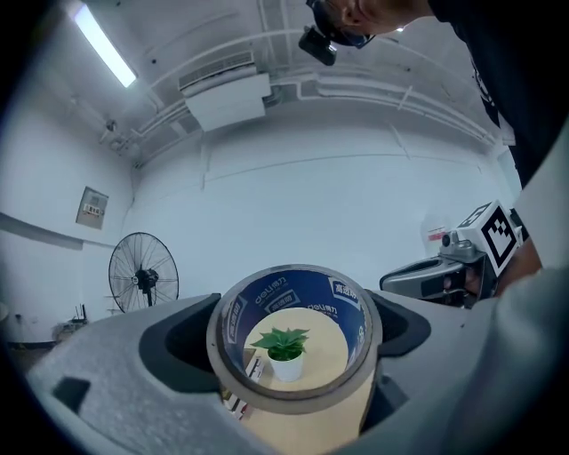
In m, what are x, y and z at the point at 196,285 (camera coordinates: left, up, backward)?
(0.923, -0.593, -1.143)

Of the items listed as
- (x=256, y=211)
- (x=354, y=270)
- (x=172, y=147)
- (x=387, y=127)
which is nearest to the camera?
(x=354, y=270)

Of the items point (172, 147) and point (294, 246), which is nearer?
point (294, 246)

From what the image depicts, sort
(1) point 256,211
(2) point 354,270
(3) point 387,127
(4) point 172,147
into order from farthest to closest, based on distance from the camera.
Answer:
(4) point 172,147
(3) point 387,127
(1) point 256,211
(2) point 354,270

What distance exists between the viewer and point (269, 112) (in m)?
1.65

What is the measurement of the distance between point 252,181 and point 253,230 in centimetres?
53.2

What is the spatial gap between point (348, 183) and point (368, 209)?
32.4cm

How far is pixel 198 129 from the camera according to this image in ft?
5.20

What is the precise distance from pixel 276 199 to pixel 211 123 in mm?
1362

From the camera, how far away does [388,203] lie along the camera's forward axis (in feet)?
3.77

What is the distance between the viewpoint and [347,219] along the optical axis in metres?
1.16

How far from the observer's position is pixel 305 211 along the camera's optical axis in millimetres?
1212

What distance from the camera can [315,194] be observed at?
1245 millimetres

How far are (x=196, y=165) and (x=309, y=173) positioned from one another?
1486 mm

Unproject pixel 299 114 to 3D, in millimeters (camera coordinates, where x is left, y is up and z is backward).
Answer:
(-167, 1622, -1584)

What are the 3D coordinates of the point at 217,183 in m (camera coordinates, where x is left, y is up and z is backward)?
(0.804, 0.504, -1.401)

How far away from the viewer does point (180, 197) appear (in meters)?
1.42

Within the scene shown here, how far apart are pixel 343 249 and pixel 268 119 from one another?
1957 mm

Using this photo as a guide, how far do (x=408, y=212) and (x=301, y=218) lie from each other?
111.9 cm

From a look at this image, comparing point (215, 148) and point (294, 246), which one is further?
point (215, 148)

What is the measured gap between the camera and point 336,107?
158.1 cm

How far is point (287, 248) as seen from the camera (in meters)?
1.15
